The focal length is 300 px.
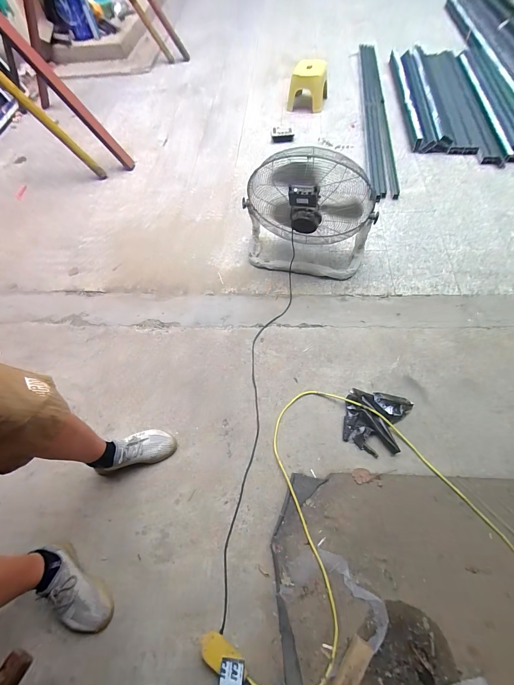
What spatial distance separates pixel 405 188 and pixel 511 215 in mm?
594

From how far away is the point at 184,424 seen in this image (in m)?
1.135

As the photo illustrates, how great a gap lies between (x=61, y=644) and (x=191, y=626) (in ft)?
1.237

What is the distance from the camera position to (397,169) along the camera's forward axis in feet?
6.007

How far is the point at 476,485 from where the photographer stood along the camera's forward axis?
0.970 m

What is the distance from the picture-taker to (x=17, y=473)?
3.525 feet

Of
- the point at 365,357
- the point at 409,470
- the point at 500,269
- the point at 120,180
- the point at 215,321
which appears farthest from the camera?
the point at 120,180

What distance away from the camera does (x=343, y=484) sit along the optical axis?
99.1cm

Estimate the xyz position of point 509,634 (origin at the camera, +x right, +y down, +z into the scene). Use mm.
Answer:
(684, 791, 805)

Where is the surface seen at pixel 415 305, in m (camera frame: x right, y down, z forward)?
(0.742, -0.174, 1.394)

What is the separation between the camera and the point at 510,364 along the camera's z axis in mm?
1139

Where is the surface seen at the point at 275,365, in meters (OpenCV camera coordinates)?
(0.076, 0.096, 1.224)

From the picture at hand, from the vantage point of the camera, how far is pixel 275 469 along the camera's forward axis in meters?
1.025

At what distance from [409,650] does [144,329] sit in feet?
4.587

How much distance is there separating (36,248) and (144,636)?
2.001 m

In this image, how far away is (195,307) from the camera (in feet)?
4.731

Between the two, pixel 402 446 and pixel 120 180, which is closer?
pixel 402 446

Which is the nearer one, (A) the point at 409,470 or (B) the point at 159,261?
(A) the point at 409,470

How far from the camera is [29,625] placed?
0.863 meters

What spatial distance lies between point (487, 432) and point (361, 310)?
25.82 inches

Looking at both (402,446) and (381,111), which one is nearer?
(402,446)

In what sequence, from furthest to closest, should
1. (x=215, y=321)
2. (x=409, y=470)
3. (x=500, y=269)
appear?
(x=500, y=269) > (x=215, y=321) > (x=409, y=470)

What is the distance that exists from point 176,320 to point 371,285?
38.20 inches
